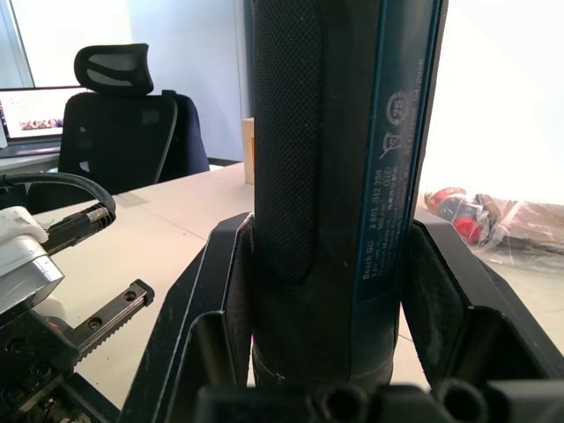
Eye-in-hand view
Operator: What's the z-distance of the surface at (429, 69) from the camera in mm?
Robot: 63 mm
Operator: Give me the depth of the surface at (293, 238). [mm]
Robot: 71 mm
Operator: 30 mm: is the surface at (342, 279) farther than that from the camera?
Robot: yes
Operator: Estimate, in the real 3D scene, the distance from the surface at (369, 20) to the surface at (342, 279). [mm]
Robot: 48 mm
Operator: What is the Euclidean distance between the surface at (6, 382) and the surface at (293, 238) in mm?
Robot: 135 mm
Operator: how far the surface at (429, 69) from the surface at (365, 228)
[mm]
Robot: 32 mm
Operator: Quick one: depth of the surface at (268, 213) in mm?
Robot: 74 mm
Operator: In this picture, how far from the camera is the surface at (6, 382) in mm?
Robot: 129 mm
